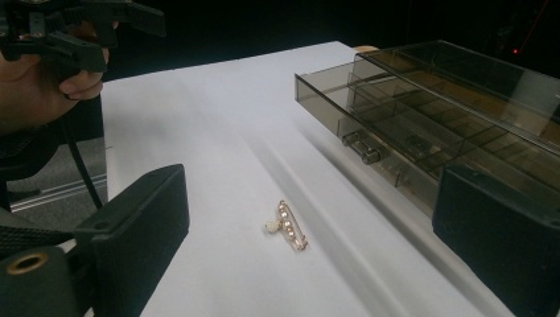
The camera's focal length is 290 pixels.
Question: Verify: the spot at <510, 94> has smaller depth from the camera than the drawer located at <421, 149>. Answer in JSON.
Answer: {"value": false}

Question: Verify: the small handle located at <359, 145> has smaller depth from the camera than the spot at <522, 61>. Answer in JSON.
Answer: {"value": true}

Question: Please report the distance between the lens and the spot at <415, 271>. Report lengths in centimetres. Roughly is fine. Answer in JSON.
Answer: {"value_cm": 23}

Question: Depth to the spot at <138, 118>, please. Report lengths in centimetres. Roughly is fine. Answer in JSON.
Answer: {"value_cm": 40}

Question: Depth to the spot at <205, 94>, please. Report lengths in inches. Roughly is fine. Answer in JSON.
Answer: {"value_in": 18}

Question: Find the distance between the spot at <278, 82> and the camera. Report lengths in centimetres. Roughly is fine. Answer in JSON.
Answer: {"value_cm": 50}

